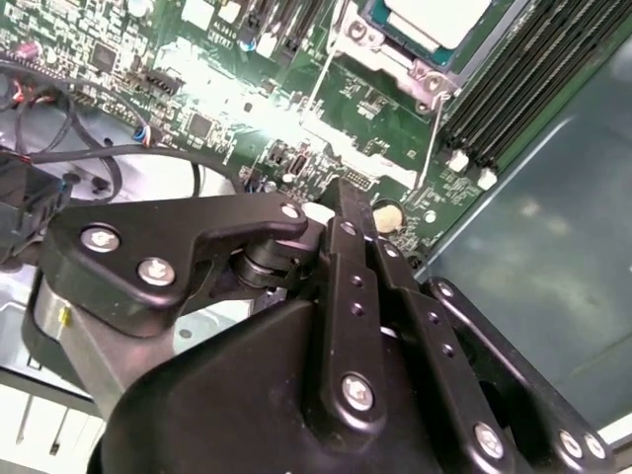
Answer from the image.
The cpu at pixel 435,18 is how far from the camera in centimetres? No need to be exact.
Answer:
18 centimetres
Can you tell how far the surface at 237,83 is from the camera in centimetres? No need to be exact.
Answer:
21 centimetres
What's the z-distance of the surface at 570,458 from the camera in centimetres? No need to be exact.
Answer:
8 centimetres
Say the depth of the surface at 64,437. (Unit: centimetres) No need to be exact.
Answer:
45 centimetres
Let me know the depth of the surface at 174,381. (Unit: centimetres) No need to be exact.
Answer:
6 centimetres
